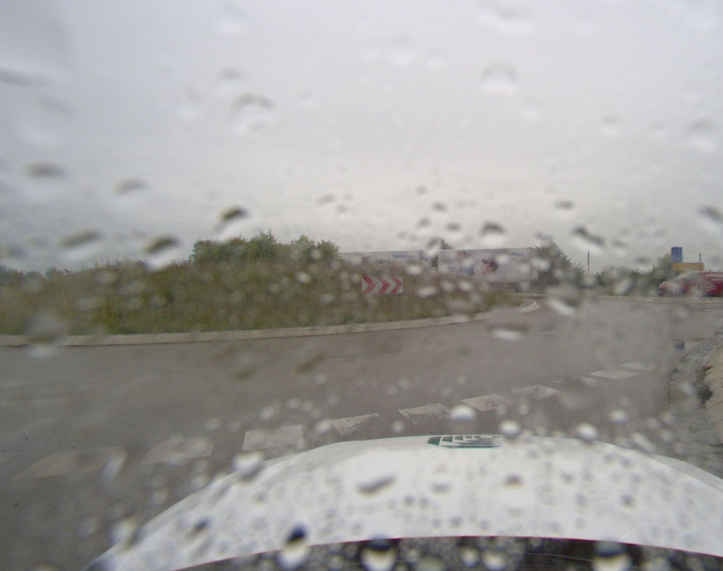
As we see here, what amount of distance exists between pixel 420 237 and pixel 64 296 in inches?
463

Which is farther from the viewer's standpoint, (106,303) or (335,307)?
(106,303)

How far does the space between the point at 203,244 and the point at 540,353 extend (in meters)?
19.4

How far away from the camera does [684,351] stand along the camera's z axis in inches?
277

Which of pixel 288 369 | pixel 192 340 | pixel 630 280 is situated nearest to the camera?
pixel 288 369

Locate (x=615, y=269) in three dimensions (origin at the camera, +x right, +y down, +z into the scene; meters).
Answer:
(26.33, -1.54, 41.36)

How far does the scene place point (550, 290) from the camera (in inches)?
1356

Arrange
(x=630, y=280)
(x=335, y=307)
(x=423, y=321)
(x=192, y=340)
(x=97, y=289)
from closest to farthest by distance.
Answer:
(x=192, y=340) < (x=423, y=321) < (x=335, y=307) < (x=97, y=289) < (x=630, y=280)

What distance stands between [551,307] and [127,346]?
15222 mm

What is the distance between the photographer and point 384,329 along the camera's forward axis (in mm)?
11803

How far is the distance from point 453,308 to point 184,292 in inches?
345

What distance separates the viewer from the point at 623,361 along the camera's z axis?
647cm

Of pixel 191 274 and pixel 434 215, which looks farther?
pixel 191 274

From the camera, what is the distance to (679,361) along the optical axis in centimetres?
626

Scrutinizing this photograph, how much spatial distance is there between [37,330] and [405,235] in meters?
9.37

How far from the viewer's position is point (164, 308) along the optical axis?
14.4m

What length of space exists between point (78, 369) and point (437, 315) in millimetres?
8547

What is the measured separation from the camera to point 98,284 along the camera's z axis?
55.9 feet

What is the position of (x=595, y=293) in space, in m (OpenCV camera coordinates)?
(18.21, 0.63, 31.42)

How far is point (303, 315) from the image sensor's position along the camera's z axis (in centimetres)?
1294

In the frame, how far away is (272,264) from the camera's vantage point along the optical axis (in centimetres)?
1910

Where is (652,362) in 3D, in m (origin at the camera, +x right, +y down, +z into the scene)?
(4.65, 1.23, 6.33)

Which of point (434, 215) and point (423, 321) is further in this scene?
point (434, 215)
